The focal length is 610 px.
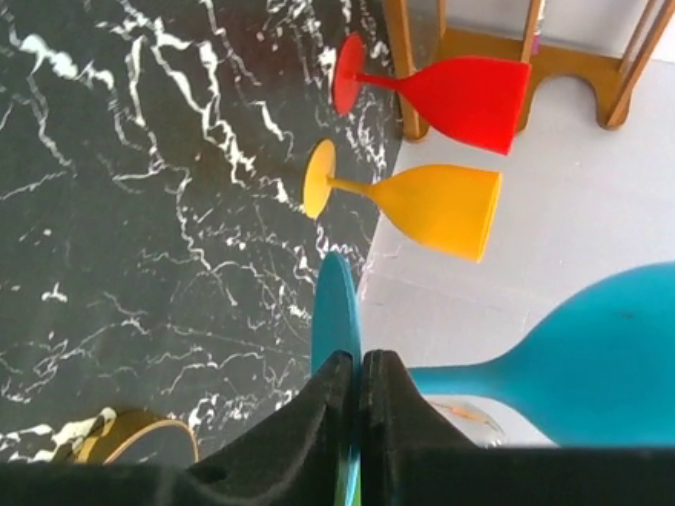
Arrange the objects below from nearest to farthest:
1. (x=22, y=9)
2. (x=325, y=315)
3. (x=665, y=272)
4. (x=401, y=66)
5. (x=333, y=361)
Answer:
(x=333, y=361), (x=325, y=315), (x=665, y=272), (x=22, y=9), (x=401, y=66)

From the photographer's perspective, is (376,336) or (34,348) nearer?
(34,348)

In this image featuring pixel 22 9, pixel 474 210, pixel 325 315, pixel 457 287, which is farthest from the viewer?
pixel 457 287

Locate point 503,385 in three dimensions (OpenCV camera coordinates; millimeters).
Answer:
(50, 40, 176)

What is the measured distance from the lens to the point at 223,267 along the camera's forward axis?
43.9cm

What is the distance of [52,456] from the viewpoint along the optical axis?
0.312 meters

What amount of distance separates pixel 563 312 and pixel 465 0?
0.768m

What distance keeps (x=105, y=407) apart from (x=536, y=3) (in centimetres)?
53.5

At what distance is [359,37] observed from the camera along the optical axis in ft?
1.938

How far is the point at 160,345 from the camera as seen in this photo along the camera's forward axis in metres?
0.383

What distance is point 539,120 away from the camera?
0.865m

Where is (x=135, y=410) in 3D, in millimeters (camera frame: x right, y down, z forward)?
(-122, 96, 374)

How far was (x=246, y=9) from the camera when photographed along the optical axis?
38.8 centimetres

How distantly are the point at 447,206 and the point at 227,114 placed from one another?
204 mm

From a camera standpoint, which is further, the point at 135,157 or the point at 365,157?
the point at 365,157

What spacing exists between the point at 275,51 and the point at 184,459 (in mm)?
299

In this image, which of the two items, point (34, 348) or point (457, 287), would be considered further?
point (457, 287)

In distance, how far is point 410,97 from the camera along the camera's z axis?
1.843ft

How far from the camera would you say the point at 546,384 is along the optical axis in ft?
0.561

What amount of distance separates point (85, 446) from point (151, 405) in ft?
0.196

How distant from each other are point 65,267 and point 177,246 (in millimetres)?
91

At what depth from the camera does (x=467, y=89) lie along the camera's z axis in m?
0.522

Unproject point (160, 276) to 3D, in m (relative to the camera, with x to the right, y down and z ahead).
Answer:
(-0.103, 0.015, 0.366)
